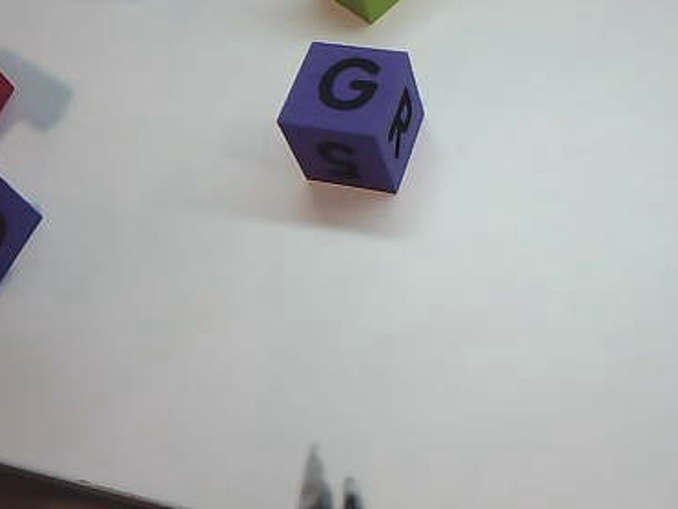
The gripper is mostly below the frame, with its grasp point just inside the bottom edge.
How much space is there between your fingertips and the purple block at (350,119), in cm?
29.4 centimeters
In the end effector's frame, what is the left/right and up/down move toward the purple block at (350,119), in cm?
2.5 centimeters left and 9.2 centimeters down
